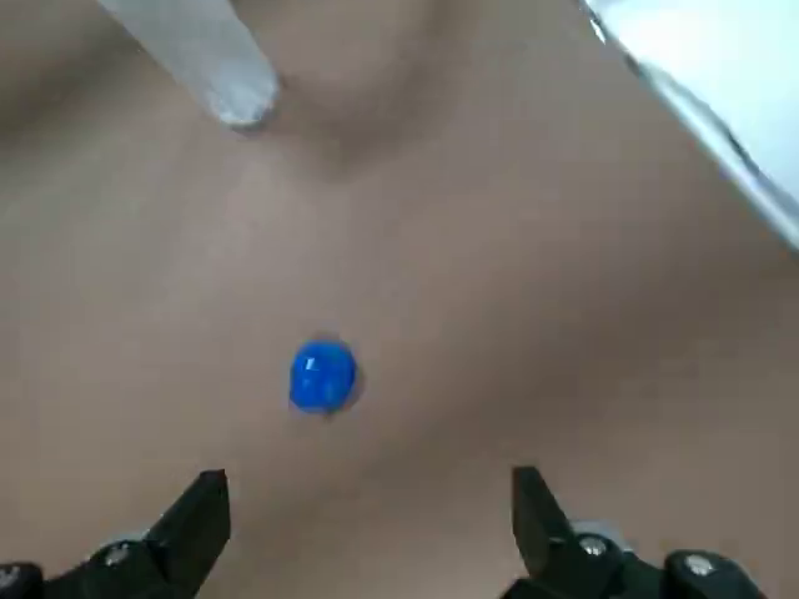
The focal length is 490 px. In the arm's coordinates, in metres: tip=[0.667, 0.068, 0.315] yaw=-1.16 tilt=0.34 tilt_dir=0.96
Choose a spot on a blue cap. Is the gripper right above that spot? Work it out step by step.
Blue cap: at (322, 378)
Spot straight below the gripper: (453, 416)
Offset right in the picture ~ -0.115 m
Offset up in the picture ~ 0.035 m
Picture right, in the arm's axes = (cos(yaw), sin(yaw)) = (cos(-1.16), sin(-1.16)) = (0.399, -0.917)
Picture up, in the arm's axes = (-sin(yaw), cos(yaw)) = (0.917, 0.399)
Move = offset right * picture right + offset up * picture up = -0.115 * (0.399, -0.917) + 0.035 * (0.917, 0.399) = (-0.014, 0.119) m
Goal = tip + move = (0.667, 0.068) + (-0.014, 0.119) = (0.653, 0.187) m
Length of the move = sqrt((-0.014)**2 + 0.119**2) = 0.120 m
Lined up (within 0.02 m)? 0.120 >= 0.02, so no
